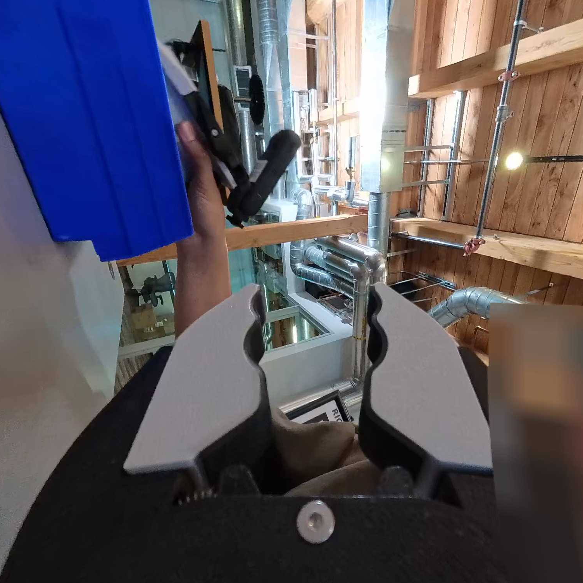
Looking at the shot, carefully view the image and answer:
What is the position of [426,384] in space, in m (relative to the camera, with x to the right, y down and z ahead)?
(0.035, 0.024, 0.075)

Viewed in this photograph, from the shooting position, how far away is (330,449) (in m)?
0.34

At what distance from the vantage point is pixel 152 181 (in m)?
0.27

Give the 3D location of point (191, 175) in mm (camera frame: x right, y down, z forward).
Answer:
(-106, -125, 363)

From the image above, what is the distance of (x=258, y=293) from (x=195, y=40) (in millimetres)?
1867

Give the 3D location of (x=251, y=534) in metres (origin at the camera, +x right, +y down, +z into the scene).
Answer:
(-0.006, 0.038, 0.047)

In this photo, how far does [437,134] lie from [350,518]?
3.71 meters

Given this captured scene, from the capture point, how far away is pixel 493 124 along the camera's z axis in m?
2.55

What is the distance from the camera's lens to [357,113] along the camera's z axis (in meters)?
3.81

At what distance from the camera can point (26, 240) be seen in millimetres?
214

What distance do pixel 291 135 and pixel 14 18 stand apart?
0.24 m

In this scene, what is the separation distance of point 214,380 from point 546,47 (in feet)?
9.01

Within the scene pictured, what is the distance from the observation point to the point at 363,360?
334.5 centimetres

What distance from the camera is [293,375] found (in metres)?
3.47

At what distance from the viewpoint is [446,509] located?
0.05 m

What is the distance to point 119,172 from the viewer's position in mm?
257

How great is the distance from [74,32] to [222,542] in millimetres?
298

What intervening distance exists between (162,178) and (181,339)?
0.684 ft
